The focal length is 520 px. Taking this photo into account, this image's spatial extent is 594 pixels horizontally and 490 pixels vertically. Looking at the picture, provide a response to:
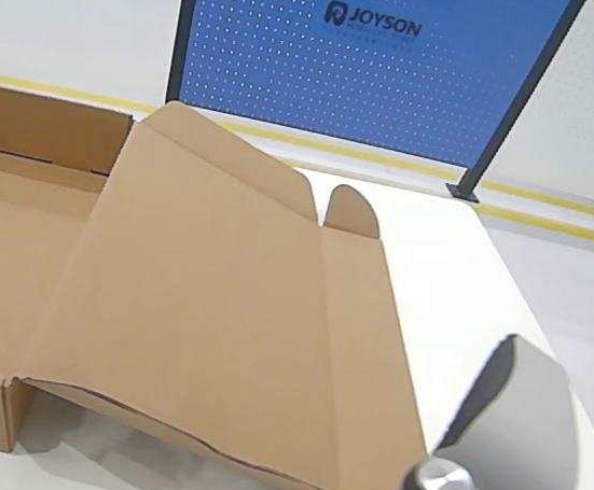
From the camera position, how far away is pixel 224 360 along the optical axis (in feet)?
1.058

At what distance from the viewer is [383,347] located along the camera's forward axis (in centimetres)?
43.2

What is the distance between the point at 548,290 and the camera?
2.257 metres

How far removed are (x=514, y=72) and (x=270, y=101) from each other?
1.026 m

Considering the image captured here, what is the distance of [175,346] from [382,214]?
1.181ft

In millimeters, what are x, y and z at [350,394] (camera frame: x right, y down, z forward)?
(40, 107, 378)

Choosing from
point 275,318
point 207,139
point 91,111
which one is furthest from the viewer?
point 207,139

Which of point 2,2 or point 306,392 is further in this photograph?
point 2,2

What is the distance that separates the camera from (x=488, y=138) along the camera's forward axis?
2.738m

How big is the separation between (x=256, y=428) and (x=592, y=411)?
5.792 feet

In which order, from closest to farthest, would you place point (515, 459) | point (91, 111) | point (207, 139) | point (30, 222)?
1. point (515, 459)
2. point (30, 222)
3. point (91, 111)
4. point (207, 139)

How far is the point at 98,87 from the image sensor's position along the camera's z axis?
95.49 inches

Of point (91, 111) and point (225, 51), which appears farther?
point (225, 51)

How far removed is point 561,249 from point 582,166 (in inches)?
19.31

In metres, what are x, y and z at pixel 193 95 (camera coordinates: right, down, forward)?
(-0.474, -0.691, 2.497)

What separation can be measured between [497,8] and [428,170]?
2.341 feet

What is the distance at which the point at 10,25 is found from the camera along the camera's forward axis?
7.276ft

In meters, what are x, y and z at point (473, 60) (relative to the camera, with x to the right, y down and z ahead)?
(0.718, -0.752, 2.524)

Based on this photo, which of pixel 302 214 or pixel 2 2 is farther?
pixel 2 2

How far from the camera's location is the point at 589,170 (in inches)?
112.71

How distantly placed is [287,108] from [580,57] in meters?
1.199

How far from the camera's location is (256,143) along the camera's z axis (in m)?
2.566

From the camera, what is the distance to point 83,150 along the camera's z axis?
1.607 feet
